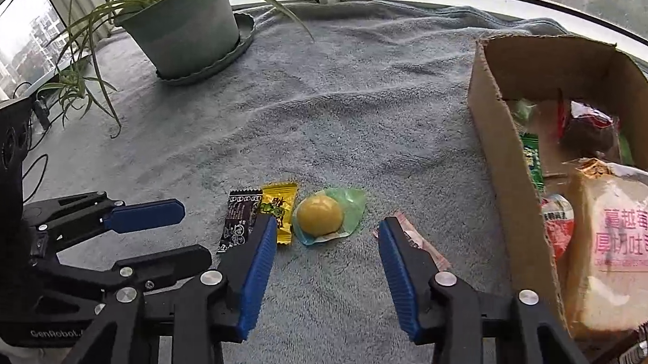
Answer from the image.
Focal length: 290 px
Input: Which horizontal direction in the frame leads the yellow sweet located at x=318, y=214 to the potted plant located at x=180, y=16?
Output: Left
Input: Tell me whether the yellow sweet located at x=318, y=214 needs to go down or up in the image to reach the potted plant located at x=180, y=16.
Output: Up
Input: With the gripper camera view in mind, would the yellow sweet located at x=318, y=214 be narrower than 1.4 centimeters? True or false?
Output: False
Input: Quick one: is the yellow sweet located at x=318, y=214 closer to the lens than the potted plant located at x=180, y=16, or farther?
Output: Closer
